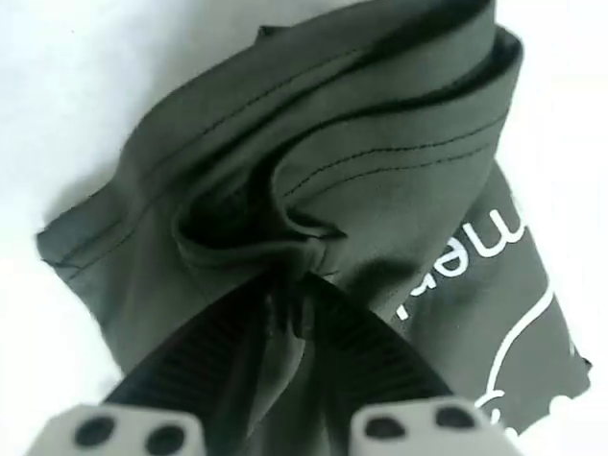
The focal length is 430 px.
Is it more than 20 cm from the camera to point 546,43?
no

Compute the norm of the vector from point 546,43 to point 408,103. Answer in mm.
60 mm

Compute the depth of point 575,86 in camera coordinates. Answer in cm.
15.5 cm

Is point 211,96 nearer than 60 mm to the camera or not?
no

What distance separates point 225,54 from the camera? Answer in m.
0.149 m

